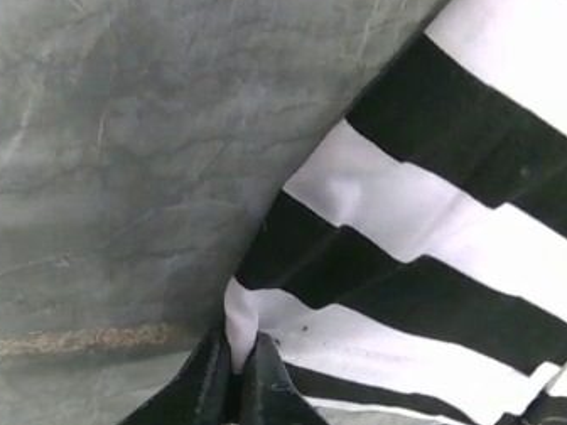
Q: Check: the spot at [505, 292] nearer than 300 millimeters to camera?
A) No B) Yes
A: B) Yes
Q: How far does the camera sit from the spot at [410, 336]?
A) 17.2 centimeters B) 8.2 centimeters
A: A) 17.2 centimeters
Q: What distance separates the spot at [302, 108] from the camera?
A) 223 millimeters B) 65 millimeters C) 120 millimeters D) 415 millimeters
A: C) 120 millimeters
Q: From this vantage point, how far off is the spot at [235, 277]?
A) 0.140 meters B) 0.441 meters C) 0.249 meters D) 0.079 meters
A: A) 0.140 meters
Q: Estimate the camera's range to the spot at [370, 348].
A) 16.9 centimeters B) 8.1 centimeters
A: A) 16.9 centimeters
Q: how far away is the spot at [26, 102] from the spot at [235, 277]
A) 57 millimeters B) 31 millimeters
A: A) 57 millimeters
